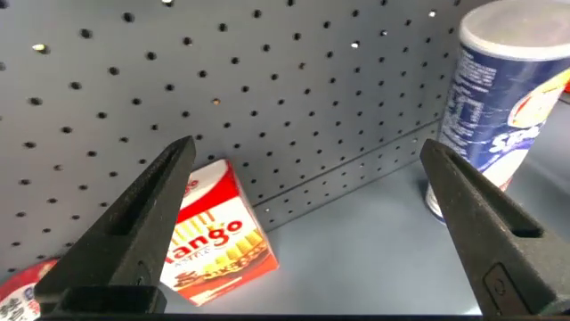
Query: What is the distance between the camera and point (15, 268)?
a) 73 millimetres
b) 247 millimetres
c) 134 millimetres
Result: b
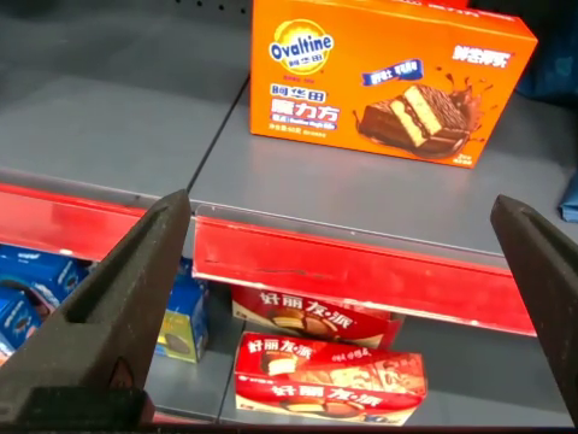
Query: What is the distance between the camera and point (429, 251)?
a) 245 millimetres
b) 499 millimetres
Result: a
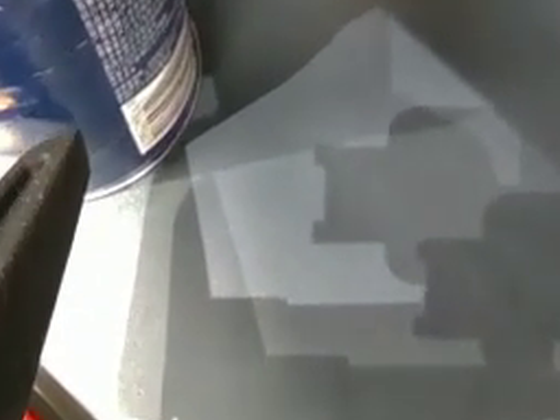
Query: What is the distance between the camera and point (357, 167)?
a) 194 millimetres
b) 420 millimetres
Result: a
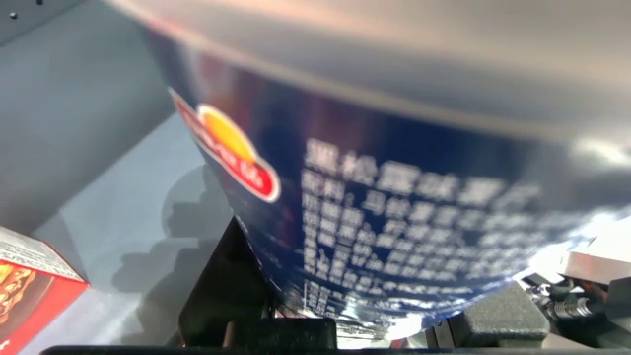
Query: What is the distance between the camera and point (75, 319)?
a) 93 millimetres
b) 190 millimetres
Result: b
